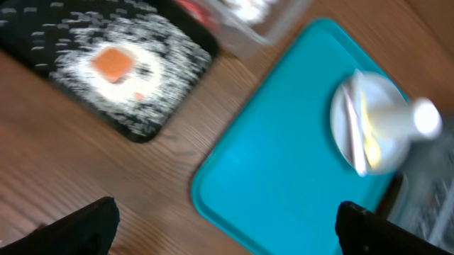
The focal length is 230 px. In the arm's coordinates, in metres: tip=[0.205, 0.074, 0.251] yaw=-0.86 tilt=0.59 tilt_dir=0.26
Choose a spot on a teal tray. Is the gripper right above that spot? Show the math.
Teal tray: at (274, 180)
Where the gripper would land: (176, 161)
Error right in the image ~ 0.161 m
Error up in the image ~ -0.033 m
Image right, in the arm's axes = (cos(yaw), sin(yaw)) = (cos(-0.86), sin(-0.86)) = (0.652, -0.758)
Image up, in the arm's axes = (-sin(yaw), cos(yaw)) = (0.758, 0.652)
Move = error right * image right + error up * image up = 0.161 * (0.652, -0.758) + (-0.033) * (0.758, 0.652) = (0.080, -0.144) m
Target = tip + move = (0.205, 0.074) + (0.080, -0.144) = (0.285, -0.070) m
Length of the move = sqrt(0.080**2 + (-0.144)**2) = 0.165 m
Lined up (within 0.02 m)? 0.165 >= 0.02, so no
